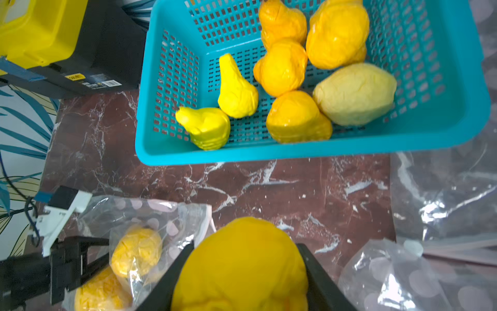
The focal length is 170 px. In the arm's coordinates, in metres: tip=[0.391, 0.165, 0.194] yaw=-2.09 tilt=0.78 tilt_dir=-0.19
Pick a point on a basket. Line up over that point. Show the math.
Basket: pixel (269, 157)
Spot straight below the gripper: (245, 252)
Gap right in the image ≈ 0.002 m
Gap up in the image ≈ 0.067 m
Image right, in the arm's axes = (cos(yaw), sin(yaw)) = (cos(-2.09), sin(-2.09)) = (-0.496, -0.868)
Image up, in the arm's axes = (-sin(yaw), cos(yaw)) = (0.868, -0.496)
Move = gap right × image right + gap up × image up = 0.002 × (-0.496, -0.868) + 0.067 × (0.868, -0.496) = (0.057, -0.035) m
New position = tip + move = (0.391, 0.165) + (0.057, -0.035) = (0.448, 0.130) m
Length of the move = √(0.057² + (-0.035)²) = 0.067 m
Lined up to begin with (within 0.02 m)? 0.067 ≥ 0.02, so no
